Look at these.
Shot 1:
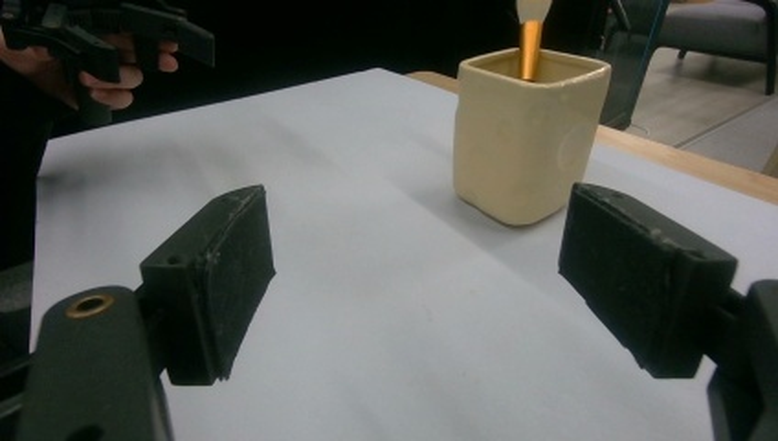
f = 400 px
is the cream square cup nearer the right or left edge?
right
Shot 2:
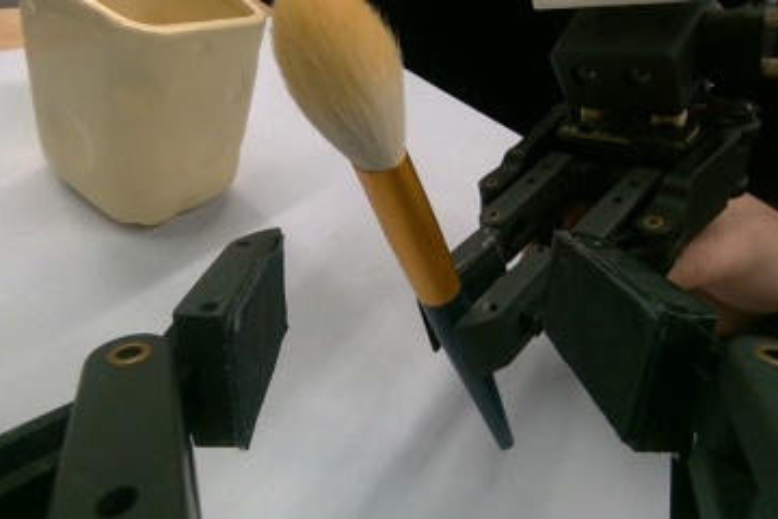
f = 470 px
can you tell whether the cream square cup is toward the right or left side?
left
